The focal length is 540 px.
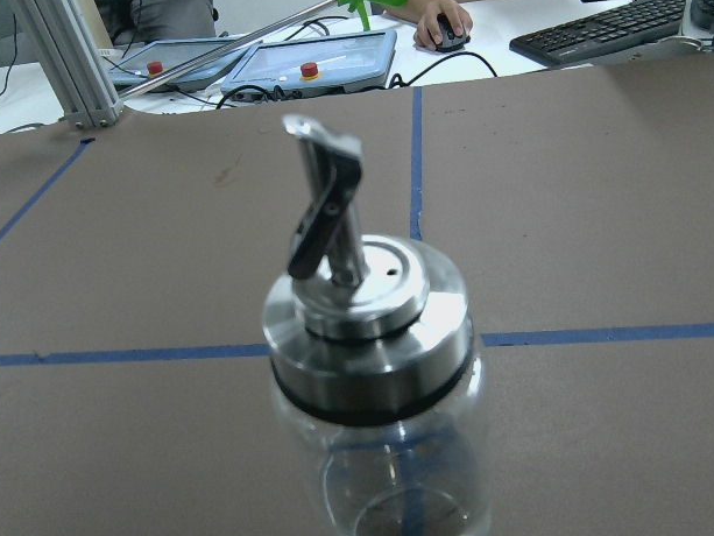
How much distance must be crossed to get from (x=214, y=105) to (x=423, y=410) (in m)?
0.91

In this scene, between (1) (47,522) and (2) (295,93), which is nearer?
(1) (47,522)

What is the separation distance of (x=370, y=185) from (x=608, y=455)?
0.30m

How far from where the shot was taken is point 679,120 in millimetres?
495

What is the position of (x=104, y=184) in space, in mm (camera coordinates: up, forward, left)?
(87, 564, 265)

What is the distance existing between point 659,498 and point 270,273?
281mm

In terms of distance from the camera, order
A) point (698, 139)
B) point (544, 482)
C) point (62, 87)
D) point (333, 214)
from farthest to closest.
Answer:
point (62, 87)
point (698, 139)
point (544, 482)
point (333, 214)

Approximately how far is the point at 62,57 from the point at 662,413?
67.9cm

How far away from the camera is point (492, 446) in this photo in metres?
0.28

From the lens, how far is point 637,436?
26.9 centimetres

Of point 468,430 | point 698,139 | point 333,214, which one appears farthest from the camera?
point 698,139

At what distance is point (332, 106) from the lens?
632 mm

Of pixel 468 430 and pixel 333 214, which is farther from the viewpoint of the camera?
pixel 468 430

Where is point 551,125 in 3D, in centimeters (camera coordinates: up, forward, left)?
(13.9, 52.2, -18.9)

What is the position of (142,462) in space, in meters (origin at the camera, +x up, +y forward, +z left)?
(-0.108, 0.299, 0.119)

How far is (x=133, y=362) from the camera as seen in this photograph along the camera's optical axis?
359 millimetres

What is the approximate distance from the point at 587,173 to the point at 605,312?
6.46 inches

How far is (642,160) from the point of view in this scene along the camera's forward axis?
455mm

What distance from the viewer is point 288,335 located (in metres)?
0.13

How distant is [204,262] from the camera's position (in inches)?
17.07

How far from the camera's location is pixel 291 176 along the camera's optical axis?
521 mm

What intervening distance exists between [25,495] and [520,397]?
276 mm

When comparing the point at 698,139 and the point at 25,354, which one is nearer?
the point at 25,354
